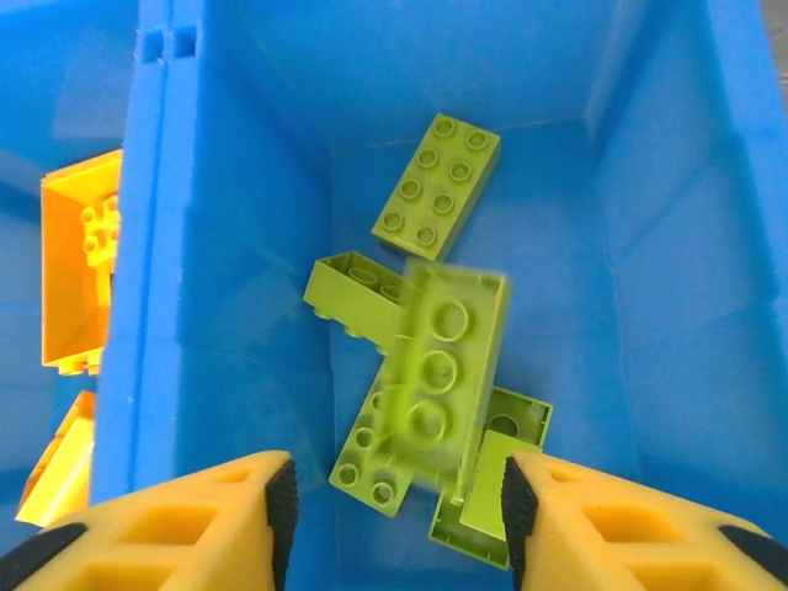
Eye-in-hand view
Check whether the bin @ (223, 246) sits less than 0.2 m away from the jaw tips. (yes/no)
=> yes
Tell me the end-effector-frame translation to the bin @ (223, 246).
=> 0.052 m to the left; 0.023 m up; 0.063 m forward
